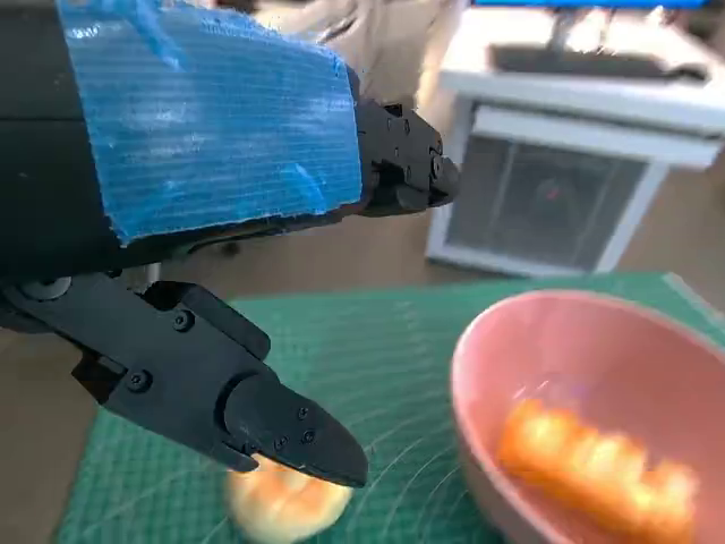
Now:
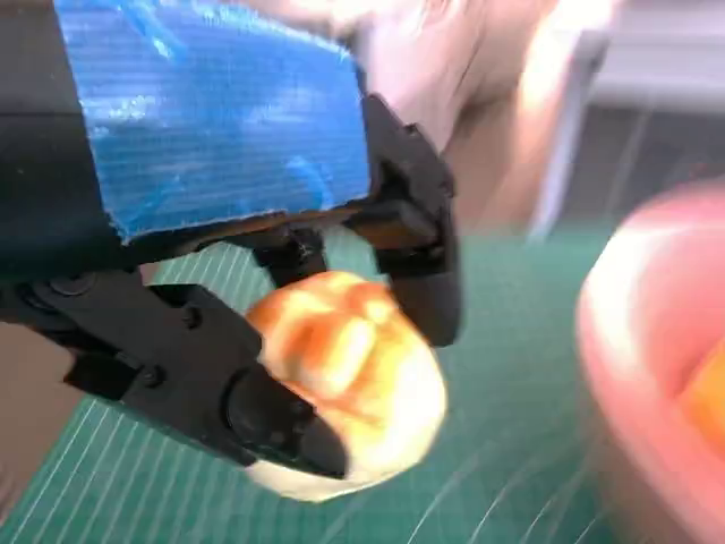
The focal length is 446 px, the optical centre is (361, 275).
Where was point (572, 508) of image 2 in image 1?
[463, 474]
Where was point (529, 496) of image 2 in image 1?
[436, 470]
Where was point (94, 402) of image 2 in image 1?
[103, 436]
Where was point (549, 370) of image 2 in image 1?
[449, 378]
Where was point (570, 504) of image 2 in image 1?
[461, 472]
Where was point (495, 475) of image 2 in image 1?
[414, 458]
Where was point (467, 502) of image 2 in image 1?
[397, 479]
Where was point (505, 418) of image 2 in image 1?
[420, 417]
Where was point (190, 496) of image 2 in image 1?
[202, 499]
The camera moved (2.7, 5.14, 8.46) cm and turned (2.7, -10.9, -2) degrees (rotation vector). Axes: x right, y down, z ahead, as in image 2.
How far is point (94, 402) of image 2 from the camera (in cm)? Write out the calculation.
Same point in image 1: (103, 436)
Lens distortion: small
Corrected for the turn = (103, 436) rotated by (-2.7, 10.9, 2) degrees = (198, 438)
Disparity in x = 198 - 94 = 104 px
Pixels from centre = 198 - 361 = -163 px
Depth = (focal length * move right - pixels from centre * move ahead) / disparity = (446 * 2.7 - (-163) * 8.46) / 104 = (1204.2 - (-1378.98)) / 104 = 2583.18 / 104 = 24.8 cm
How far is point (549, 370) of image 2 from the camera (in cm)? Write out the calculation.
Same point in image 1: (449, 378)
Lens distortion: small
Corrected for the turn = (449, 378) rotated by (-2.7, 10.9, 2) degrees = (539, 412)
Disparity in y = 412 - 370 = 42 px
Pixels from centre = 412 - 275 = 137 px
Depth = (focal length * move down - pixels from centre * move ahead) / disparity = (446 * 5.14 - 137 * 8.46) / 42 = (2292.44 - 1159.02) / 42 = 1133.42 / 42 = 27.0 cm
